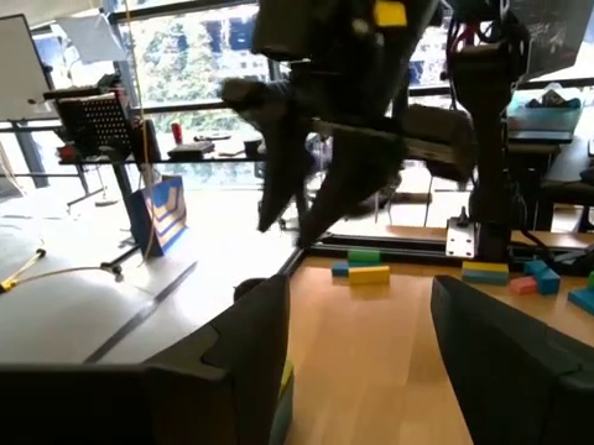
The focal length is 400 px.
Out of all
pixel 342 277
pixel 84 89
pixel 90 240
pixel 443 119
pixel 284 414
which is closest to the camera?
pixel 443 119

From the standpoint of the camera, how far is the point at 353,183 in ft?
0.801

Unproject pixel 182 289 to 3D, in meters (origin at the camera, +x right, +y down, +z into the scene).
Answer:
(-0.702, 0.416, 2.490)

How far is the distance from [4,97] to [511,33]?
4422mm

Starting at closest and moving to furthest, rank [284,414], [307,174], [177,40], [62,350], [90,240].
1. [307,174]
2. [284,414]
3. [62,350]
4. [90,240]
5. [177,40]

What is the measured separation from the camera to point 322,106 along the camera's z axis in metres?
0.253

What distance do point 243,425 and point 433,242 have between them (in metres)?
0.780

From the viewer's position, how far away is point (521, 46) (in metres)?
0.451

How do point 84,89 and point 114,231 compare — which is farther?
point 114,231

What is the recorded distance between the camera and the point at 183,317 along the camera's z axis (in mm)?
2221

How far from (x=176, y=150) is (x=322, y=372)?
6.815ft

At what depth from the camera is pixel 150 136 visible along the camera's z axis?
2.324 m

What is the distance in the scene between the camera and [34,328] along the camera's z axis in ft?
7.427

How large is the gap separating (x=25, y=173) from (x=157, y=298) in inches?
118.91

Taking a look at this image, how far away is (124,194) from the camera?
2892 mm

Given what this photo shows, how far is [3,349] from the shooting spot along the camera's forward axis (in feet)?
6.937

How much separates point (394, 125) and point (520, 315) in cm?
16.1

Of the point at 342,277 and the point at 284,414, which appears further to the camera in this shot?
the point at 342,277

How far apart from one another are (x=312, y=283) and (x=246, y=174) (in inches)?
120.10

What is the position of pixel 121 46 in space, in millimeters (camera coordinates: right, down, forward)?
(-1517, -1530, 3534)

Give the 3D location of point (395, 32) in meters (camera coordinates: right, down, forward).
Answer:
(0.061, -0.117, 0.243)

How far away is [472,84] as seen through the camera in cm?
49.4

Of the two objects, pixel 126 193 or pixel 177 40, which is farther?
pixel 177 40
